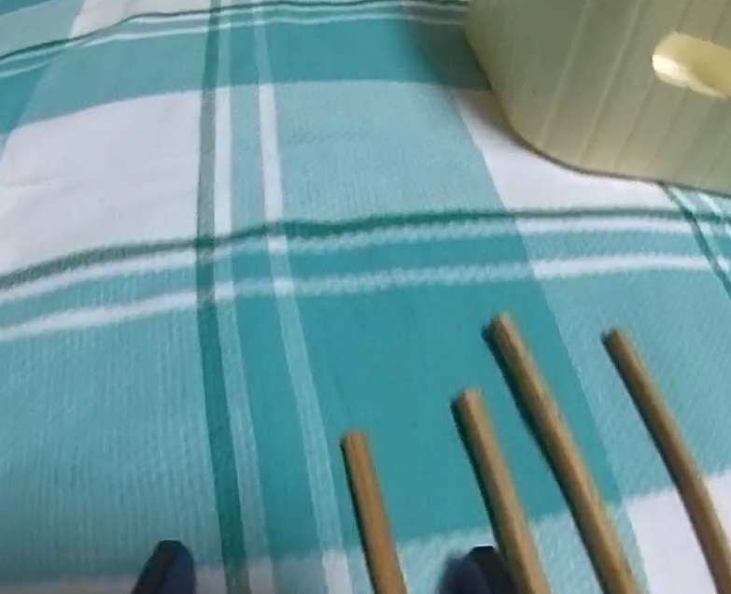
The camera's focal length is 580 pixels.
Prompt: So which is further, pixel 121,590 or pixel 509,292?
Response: Pixel 509,292.

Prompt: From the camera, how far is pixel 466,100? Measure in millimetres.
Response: ~226 millimeters.

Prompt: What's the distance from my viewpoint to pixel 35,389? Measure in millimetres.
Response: ~132 millimeters.

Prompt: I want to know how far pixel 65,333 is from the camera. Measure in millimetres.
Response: ~143 millimeters.

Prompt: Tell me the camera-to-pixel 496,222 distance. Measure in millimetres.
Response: ~182 millimeters.

